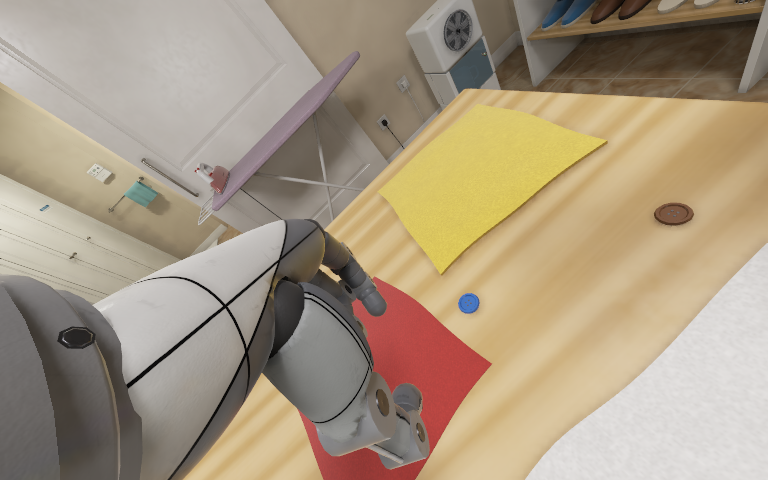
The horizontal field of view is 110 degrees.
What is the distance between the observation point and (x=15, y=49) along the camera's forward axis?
3.789 ft

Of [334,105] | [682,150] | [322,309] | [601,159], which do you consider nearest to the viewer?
[322,309]

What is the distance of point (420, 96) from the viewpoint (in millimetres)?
2090

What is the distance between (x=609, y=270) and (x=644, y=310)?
1.56 inches

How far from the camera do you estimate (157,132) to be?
4.847 feet

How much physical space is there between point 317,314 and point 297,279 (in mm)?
19

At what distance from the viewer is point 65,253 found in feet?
8.350

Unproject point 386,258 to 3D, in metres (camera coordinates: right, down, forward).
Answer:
(0.004, 0.028, 0.408)

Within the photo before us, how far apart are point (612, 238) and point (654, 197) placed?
0.176 feet

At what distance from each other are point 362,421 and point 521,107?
48.0 centimetres

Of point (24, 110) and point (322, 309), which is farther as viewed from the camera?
point (24, 110)

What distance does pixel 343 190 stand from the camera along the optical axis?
2.114 metres

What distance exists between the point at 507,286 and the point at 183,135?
1887mm

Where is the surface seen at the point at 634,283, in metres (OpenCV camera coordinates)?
(0.207, 0.036, 0.224)

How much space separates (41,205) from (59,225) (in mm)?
280

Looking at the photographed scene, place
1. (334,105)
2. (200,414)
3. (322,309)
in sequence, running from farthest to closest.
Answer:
1. (334,105)
2. (322,309)
3. (200,414)

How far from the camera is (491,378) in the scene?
0.245 meters

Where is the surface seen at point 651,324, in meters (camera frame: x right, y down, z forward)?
(0.202, 0.064, 0.205)

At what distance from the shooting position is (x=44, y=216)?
267.1cm

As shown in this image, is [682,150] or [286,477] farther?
[286,477]

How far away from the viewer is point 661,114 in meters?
0.290

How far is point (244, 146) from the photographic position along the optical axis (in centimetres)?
168.5

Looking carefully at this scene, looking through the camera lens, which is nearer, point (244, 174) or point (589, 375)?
point (589, 375)
